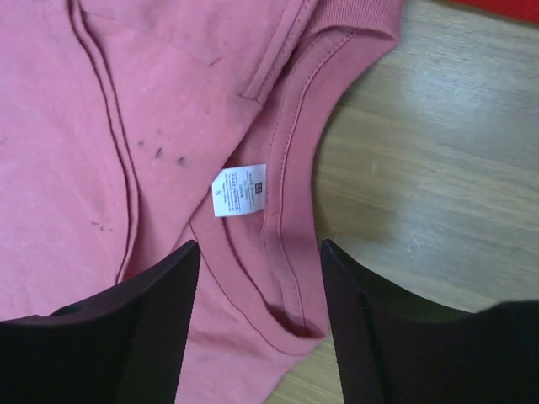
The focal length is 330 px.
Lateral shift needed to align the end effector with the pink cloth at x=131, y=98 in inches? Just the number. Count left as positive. +2.8
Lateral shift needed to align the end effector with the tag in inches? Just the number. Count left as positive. +0.4
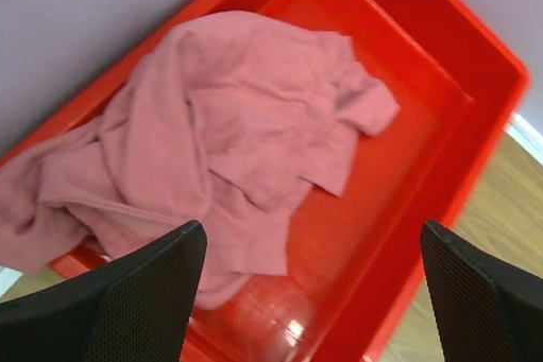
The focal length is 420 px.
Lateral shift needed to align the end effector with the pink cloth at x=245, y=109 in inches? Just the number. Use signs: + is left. +2.4
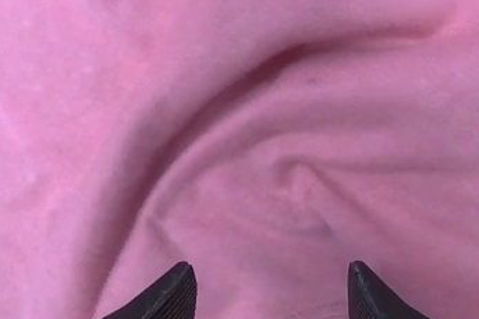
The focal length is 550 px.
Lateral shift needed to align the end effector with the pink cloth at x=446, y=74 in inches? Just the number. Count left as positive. -2.1
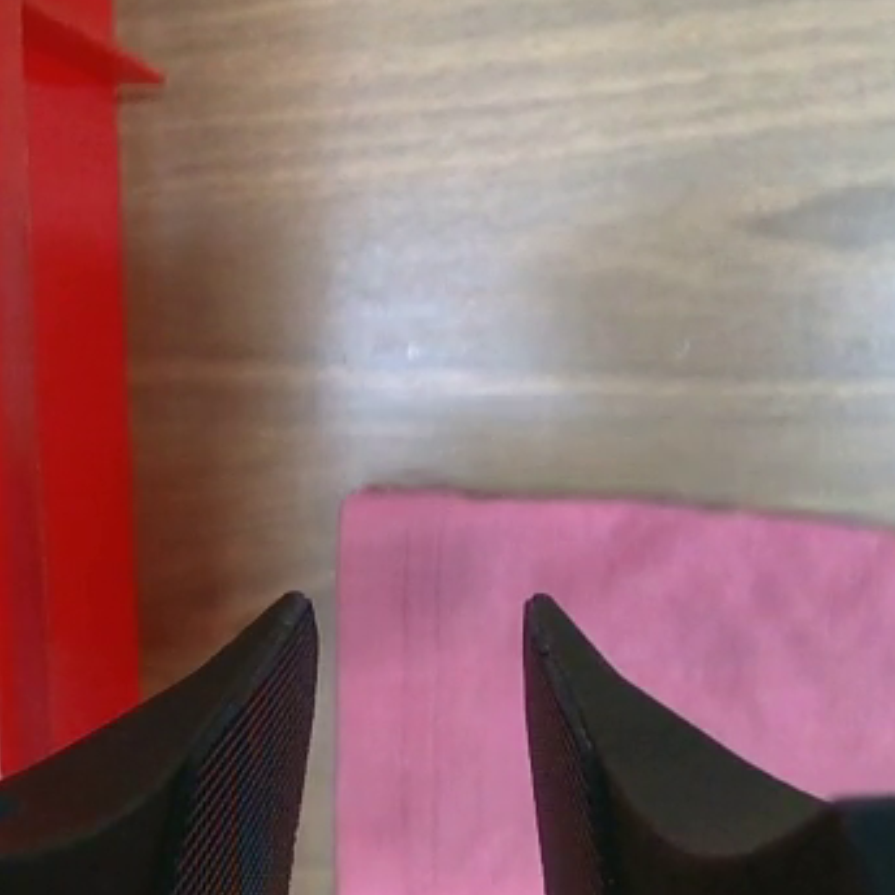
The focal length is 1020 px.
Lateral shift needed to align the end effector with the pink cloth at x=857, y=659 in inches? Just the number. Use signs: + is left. -3.2
